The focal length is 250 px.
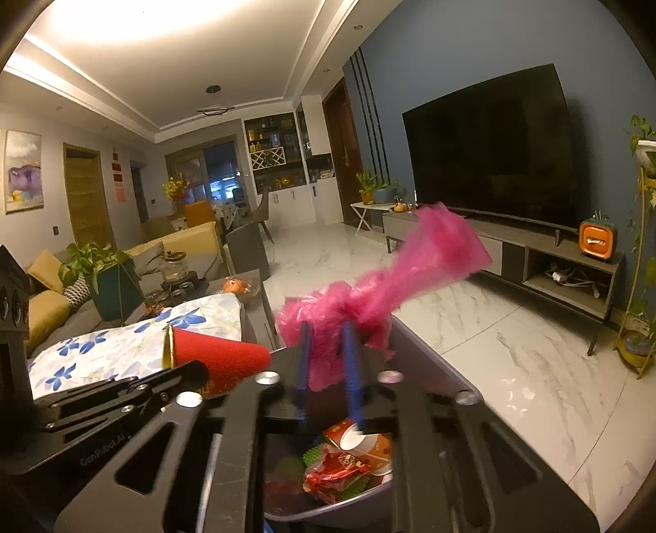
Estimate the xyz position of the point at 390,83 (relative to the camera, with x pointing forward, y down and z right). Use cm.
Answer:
(196.4, -187.2, 63.9)

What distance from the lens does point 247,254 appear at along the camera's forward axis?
2052mm

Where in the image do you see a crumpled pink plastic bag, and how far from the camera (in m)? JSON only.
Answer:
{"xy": [368, 294], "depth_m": 0.130}

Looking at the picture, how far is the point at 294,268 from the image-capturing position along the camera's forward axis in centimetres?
245.6

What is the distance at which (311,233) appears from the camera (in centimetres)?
390.2

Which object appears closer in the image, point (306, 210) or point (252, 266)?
point (252, 266)

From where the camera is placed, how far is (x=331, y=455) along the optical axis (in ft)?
0.653

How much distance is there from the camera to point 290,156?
4473 mm

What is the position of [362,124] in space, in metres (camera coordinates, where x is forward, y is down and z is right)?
(2.796, -1.835, 0.455)

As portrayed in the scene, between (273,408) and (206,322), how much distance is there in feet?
1.212

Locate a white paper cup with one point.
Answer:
(356,440)

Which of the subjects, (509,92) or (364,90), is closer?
(509,92)

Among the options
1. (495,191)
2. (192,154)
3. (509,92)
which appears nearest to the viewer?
(509,92)

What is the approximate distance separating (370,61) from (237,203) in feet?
11.216

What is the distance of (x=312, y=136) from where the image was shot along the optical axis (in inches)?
155.55

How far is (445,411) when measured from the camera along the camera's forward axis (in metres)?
0.064

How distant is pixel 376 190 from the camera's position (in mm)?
2471

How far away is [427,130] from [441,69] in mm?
555

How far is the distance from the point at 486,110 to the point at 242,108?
4301 mm

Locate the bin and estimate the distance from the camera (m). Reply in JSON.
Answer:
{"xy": [430, 365], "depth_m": 0.222}
